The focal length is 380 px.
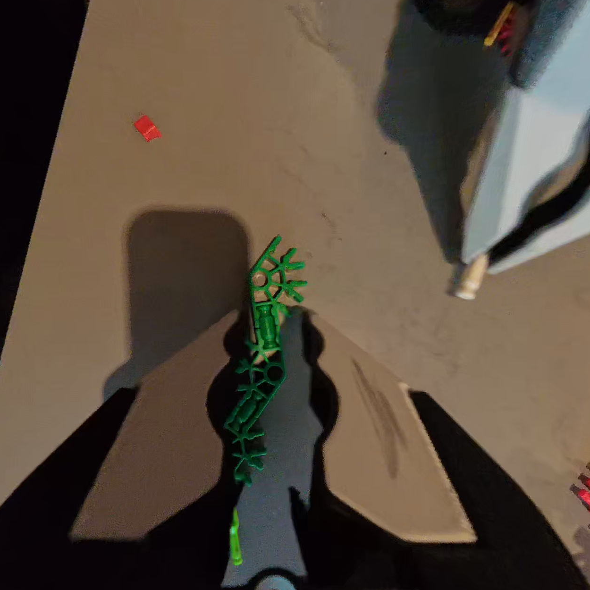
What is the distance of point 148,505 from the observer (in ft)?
0.199

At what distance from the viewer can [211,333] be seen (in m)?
0.117

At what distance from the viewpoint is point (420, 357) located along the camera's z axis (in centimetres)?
16.7

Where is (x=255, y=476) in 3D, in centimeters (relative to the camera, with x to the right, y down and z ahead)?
(-1.7, 7.7, 14.7)

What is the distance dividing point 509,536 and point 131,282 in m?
0.145

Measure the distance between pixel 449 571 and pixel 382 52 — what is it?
19.4 centimetres

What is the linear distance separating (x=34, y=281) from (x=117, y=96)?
80 millimetres

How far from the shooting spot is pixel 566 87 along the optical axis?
0.116 meters

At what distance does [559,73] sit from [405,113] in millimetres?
73

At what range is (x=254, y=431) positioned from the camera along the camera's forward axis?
14.6 cm

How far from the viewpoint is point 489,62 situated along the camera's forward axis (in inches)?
7.53

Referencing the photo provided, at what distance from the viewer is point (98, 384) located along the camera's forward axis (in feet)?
0.471

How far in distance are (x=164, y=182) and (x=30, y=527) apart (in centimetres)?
13.3

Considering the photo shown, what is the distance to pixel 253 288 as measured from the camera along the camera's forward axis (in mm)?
154

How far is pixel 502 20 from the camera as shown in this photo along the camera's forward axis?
19.1 cm

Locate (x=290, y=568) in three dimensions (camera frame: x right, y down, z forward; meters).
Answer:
(-0.002, 0.116, 0.143)

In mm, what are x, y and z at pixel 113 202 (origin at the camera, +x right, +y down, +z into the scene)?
(-73, -34, 156)
